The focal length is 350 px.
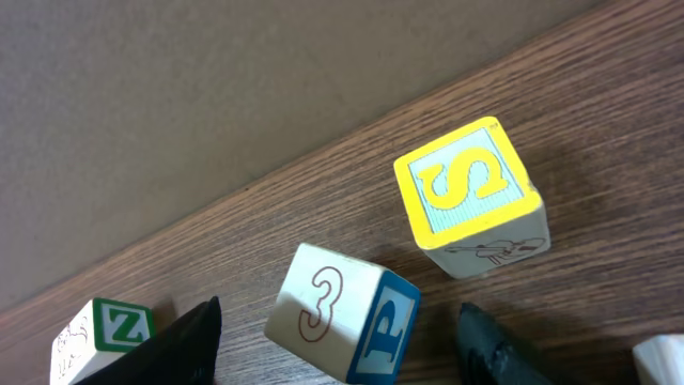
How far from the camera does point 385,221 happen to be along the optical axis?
0.136 meters

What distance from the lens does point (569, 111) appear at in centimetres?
11.8

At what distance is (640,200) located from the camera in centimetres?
9.5

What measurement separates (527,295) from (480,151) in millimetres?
45

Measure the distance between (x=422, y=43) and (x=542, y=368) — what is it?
4.42 inches

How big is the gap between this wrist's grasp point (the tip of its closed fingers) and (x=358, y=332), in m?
0.013

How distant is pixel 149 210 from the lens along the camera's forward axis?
19.8 cm

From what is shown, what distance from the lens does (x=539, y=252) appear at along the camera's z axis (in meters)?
0.102

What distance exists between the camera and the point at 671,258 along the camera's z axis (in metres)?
0.087

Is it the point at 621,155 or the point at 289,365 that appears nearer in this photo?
the point at 621,155

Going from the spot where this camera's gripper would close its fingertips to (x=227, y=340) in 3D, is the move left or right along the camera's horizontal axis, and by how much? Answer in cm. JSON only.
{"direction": "left", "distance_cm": 4.9}

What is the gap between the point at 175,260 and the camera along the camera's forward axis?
197mm

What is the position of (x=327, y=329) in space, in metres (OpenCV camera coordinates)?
(-0.003, 0.035, 0.087)

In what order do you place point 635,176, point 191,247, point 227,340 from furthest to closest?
1. point 191,247
2. point 227,340
3. point 635,176

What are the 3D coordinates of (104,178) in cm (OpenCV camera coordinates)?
(-11.7, -0.7, 17.1)

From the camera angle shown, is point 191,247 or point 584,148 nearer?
point 584,148

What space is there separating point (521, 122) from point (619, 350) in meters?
0.076

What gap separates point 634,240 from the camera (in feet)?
0.302

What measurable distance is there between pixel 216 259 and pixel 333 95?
103 millimetres

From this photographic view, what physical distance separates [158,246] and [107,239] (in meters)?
0.037

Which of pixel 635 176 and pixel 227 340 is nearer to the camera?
pixel 635 176

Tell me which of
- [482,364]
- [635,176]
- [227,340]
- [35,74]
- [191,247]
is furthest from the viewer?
[191,247]

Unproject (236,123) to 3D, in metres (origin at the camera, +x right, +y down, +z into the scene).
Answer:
(-0.045, -0.030, 0.153)

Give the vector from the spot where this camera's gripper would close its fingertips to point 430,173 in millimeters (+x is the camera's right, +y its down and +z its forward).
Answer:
(26, -40, 3)

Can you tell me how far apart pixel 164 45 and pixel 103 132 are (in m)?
0.055

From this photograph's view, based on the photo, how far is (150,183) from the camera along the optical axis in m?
0.180

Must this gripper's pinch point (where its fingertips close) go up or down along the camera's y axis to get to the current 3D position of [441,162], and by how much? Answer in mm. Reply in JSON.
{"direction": "up", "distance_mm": 43}
